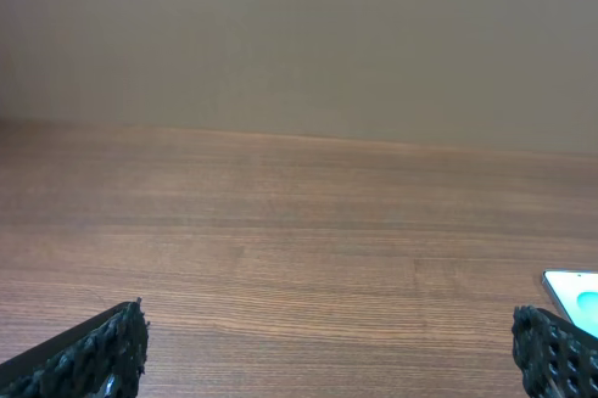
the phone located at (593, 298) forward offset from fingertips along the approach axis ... 8 inches
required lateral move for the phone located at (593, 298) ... right
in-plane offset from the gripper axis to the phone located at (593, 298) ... right by 9 inches; down by 7 inches
